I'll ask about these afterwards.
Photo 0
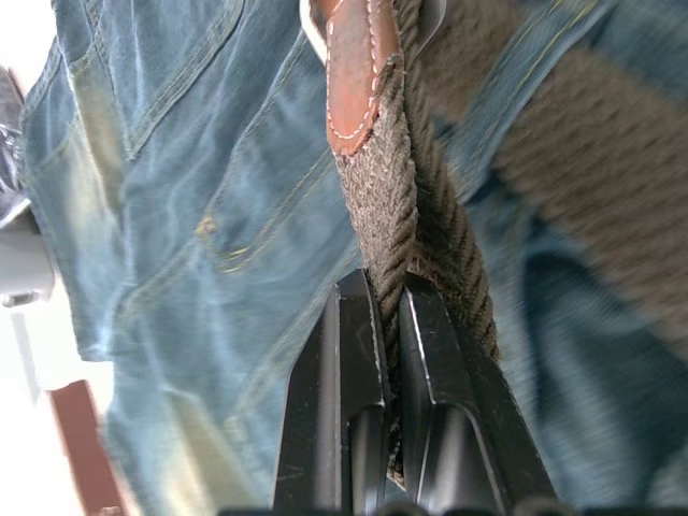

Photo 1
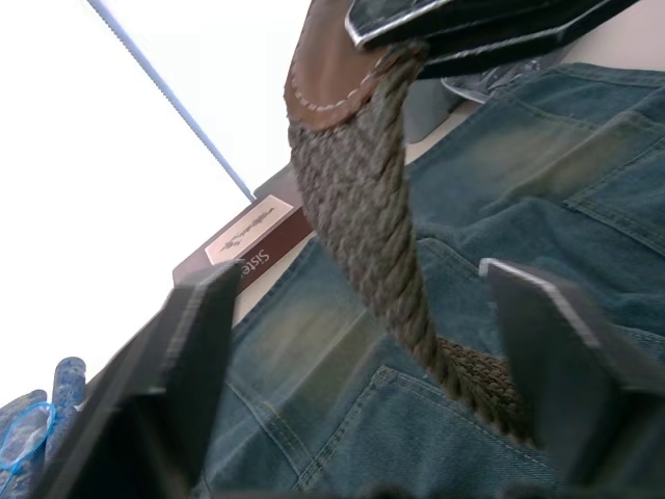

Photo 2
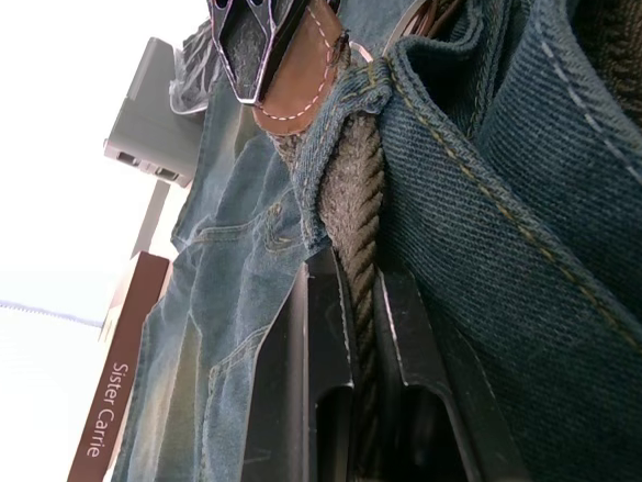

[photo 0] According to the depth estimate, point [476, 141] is 12.0 centimetres from the camera.
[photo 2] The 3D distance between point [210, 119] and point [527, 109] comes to 45.2 centimetres.
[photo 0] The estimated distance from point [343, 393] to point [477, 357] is 2.2 centimetres.
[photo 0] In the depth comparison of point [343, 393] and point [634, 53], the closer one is point [343, 393].
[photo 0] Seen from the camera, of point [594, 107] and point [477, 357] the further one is point [594, 107].
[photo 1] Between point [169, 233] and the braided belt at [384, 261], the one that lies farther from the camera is point [169, 233].
